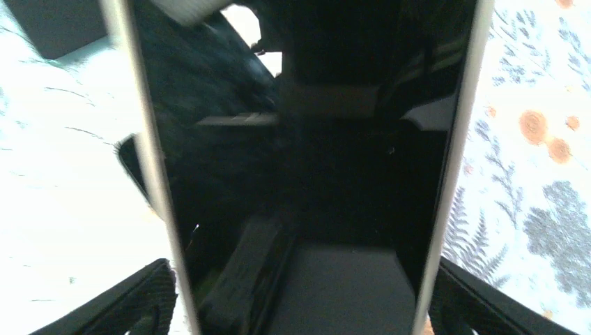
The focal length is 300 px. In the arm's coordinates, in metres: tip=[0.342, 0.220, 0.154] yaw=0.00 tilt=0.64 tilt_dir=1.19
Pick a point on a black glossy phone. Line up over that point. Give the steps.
Black glossy phone: pixel (300, 175)
Spot straight below the gripper: (298, 273)
Error right in the image ≈ -0.003 m
Error up in the image ≈ 0.032 m
Image right, in the arm's axes = (cos(yaw), sin(yaw)) = (cos(0.00), sin(0.00)) = (1.000, 0.000)
Image up, in the arm's axes = (-sin(yaw), cos(yaw)) = (0.000, 1.000)
Move = error right × image right + error up × image up = -0.003 × (1.000, 0.000) + 0.032 × (0.000, 1.000) = (-0.003, 0.032) m
Target = tip + move = (0.342, 0.220) + (-0.003, 0.032) = (0.339, 0.252) m
Length of the move = √((-0.003)² + 0.032²) = 0.032 m
Lined up before the move (within 0.02 m)? 0.032 ≥ 0.02, so no
